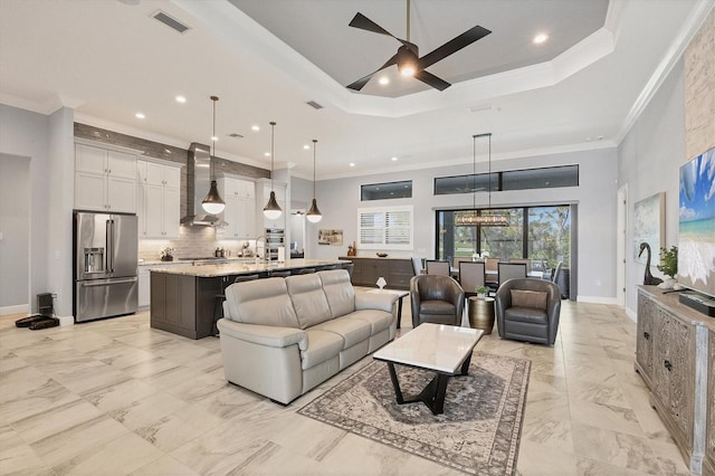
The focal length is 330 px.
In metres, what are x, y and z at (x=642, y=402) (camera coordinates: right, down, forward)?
(2.42, 1.40, 2.84)

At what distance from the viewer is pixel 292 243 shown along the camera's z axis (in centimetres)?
1095

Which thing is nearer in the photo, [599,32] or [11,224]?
[599,32]

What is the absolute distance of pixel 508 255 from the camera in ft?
26.6

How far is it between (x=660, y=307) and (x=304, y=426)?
2.94 meters

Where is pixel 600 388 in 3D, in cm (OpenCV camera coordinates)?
(227, 140, 313)

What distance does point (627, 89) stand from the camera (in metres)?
4.62

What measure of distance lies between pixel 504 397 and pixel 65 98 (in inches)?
277

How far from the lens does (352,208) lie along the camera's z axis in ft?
34.1

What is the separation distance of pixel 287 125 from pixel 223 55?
2376mm

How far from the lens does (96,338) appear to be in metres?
4.63

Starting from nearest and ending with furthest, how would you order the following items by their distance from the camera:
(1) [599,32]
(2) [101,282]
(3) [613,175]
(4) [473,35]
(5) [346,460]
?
1. (5) [346,460]
2. (4) [473,35]
3. (1) [599,32]
4. (2) [101,282]
5. (3) [613,175]

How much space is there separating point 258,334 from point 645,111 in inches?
240

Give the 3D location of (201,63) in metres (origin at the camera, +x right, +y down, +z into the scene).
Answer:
(-1.84, -2.06, 3.95)

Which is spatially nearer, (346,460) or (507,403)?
(346,460)

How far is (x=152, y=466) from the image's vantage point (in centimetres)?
204

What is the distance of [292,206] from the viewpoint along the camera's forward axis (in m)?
10.8

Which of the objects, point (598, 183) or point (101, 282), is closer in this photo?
point (101, 282)

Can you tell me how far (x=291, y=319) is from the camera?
3.58 meters

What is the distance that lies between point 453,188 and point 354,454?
24.9ft

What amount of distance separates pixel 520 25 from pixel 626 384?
12.5 feet

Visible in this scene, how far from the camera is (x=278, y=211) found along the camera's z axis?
6.11m

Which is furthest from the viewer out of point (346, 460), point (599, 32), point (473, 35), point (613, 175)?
point (613, 175)
